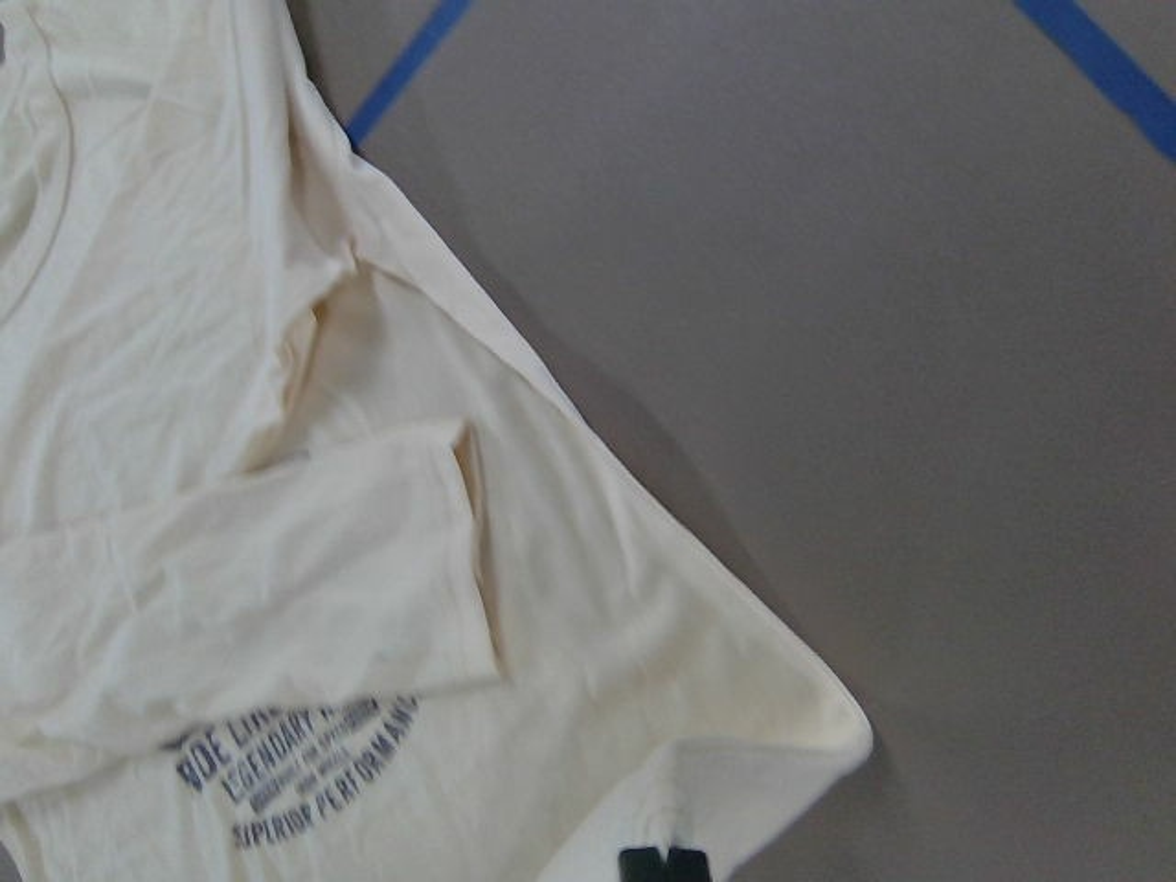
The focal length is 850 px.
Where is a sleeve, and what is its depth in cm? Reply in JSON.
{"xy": [300, 583], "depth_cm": 33.6}
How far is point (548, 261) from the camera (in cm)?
29.1
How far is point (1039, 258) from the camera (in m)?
0.230
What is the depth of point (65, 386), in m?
0.391
